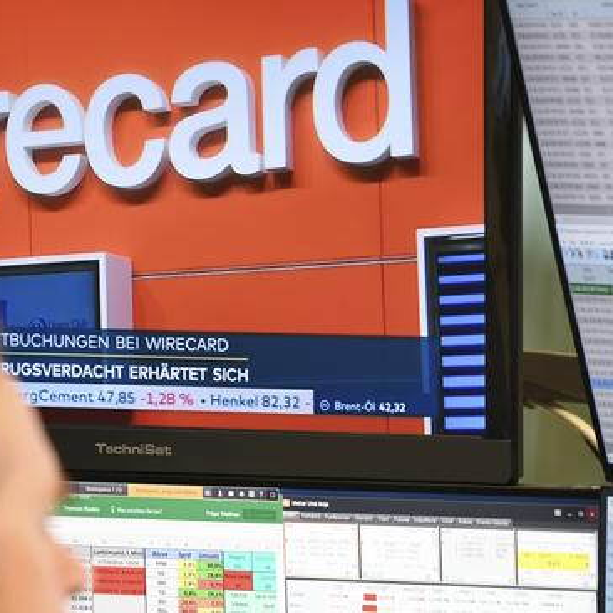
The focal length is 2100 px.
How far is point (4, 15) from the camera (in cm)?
149.8
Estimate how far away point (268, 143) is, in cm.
144.3
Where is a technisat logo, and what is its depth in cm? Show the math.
Pixel: (133, 449)
Edge pixels: (97, 449), (171, 449)
Apparent size = 171 − 97 = 74 px
Actual size ≈ 5.0 cm
Depth = focal length × actual size / apparent size = 2100 × 5.0 / 74 = 141.9 cm
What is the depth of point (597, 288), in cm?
134.2
